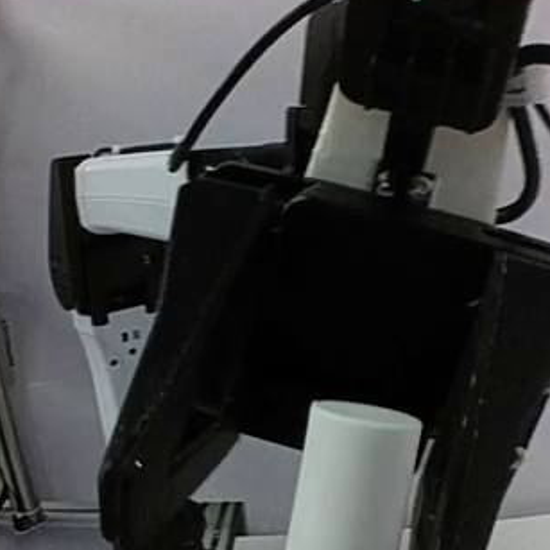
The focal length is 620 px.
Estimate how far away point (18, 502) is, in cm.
77.5
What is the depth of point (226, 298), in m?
0.122
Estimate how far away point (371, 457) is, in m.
0.080
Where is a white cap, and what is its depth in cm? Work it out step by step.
Position in the image: (359, 457)
Endpoints: (294, 509), (402, 529)
Apparent size = √((402 − 294)² + (529 − 509)²) = 110 px
Real size ≈ 1.5 cm
Distance from the camera = focal length × real size ÷ apparent size = 620 × 1.5 ÷ 110 = 8.5 cm
